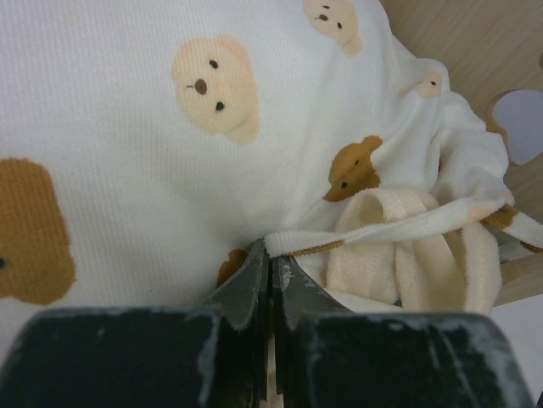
lens-to-point at (48, 263) distance: 9.8 centimeters
the point at (510, 32) range from camera: 22.0 centimeters
sensor-to-point at (22, 225) distance: 9.4 centimeters
the point at (237, 83)-the point at (110, 204) closer to camera: the point at (110, 204)
